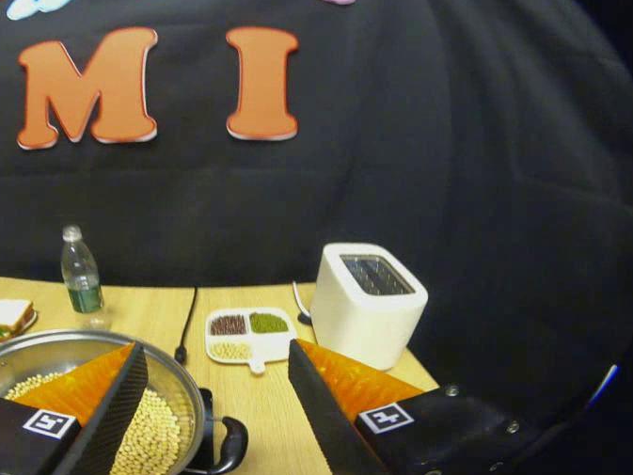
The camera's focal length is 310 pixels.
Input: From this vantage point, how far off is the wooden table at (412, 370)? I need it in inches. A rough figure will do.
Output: 19 inches.
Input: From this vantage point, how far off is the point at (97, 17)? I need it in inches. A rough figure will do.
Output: 14 inches.
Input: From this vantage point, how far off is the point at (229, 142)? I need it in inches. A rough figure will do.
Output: 24 inches.
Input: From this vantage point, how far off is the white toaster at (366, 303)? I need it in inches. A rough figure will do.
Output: 16 inches.
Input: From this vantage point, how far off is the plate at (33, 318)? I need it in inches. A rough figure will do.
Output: 15 inches.
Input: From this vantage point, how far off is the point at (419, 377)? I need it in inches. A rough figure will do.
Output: 18 inches.
